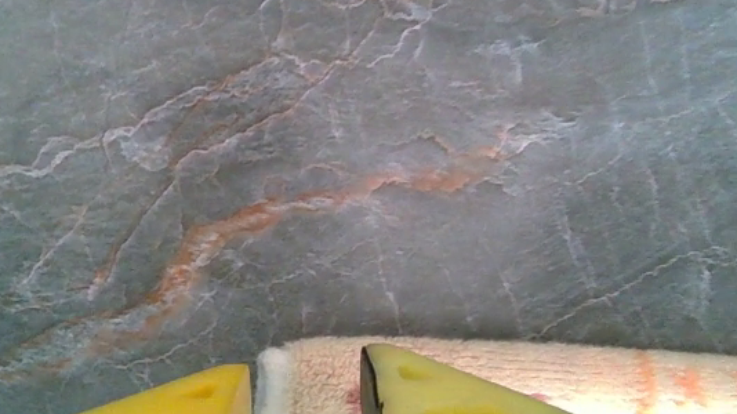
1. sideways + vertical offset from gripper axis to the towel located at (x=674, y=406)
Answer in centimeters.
The gripper should go 8.6 centimeters to the right and 3.2 centimeters down.
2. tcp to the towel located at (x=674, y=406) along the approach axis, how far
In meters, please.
Close to 0.022 meters.
